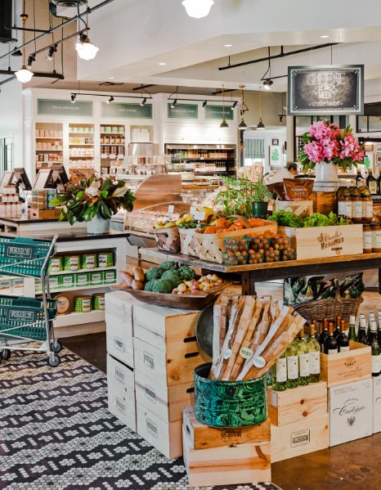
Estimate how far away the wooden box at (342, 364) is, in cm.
372.7
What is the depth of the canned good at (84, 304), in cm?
637.1
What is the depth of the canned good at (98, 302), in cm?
645.7
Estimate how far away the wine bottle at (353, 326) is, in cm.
407.0
